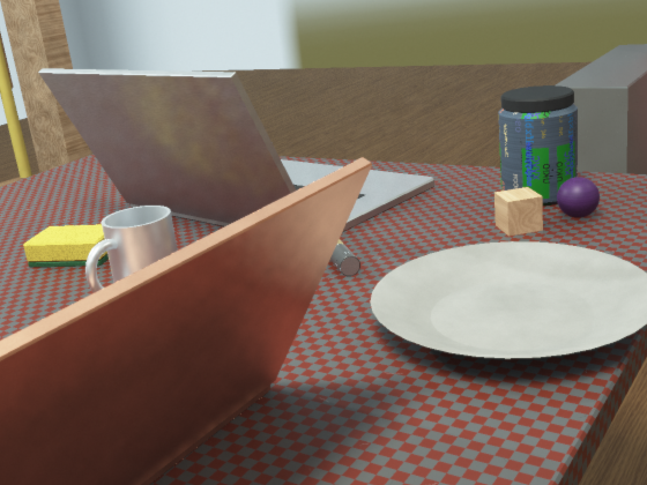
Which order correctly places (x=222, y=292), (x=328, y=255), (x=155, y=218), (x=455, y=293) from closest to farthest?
(x=222, y=292)
(x=328, y=255)
(x=455, y=293)
(x=155, y=218)

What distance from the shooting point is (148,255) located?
0.77 meters

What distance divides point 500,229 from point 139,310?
0.58 metres

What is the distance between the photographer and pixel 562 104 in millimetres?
898

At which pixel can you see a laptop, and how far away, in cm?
[198,146], 89.0 cm

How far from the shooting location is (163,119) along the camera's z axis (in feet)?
2.93

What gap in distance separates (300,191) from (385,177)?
632 millimetres

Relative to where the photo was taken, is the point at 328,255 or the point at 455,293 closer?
the point at 328,255

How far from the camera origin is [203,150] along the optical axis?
0.89 metres

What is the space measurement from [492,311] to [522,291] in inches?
1.80

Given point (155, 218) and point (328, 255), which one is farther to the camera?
point (155, 218)

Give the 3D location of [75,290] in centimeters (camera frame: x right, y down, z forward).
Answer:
(-25.5, 4.9, 84.7)

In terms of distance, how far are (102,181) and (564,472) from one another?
36.87 inches

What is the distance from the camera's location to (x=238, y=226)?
1.332 ft

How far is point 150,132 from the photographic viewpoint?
0.93m

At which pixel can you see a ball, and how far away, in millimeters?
[578,196], 864 millimeters

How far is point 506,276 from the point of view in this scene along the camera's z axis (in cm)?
74.8

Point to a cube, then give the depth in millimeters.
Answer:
(519, 211), 853 millimeters

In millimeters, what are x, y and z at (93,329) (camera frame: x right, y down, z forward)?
(-95, 36, 341)

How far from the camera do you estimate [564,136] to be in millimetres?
907

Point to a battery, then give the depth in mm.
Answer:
(344,260), 796 mm
